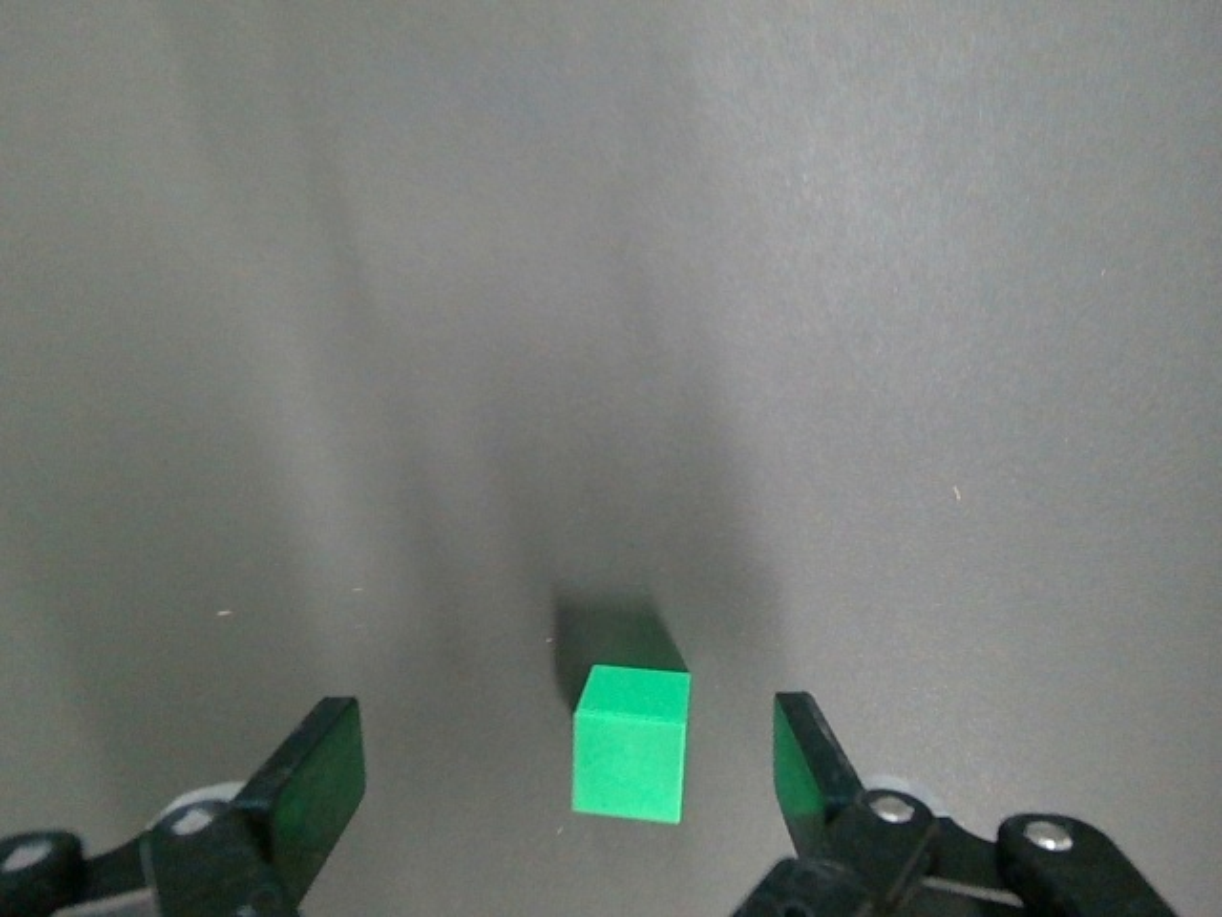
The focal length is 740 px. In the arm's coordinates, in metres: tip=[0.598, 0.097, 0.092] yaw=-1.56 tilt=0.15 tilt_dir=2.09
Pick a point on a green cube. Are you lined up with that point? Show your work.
Green cube: pixel (631, 725)
Where the gripper would land: (622, 602)
Error right in the picture ≈ 0.007 m
Error up in the picture ≈ -0.027 m
Picture right, in the arm's axes = (cos(yaw), sin(yaw)) = (cos(-1.56), sin(-1.56)) = (0.011, -1.000)
Picture up, in the arm's axes = (-sin(yaw), cos(yaw)) = (1.000, 0.011)
Move = error right · picture right + error up · picture up = 0.007 · (0.011, -1.000) + (-0.027) · (1.000, 0.011) = (-0.027, -0.007) m
New position = tip + move = (0.598, 0.097) + (-0.027, -0.007) = (0.571, 0.090) m
Distance to move = √((-0.027)² + (-0.007)²) = 0.028 m
Lined up (within 0.02 m)? 0.028 ≥ 0.02, so no
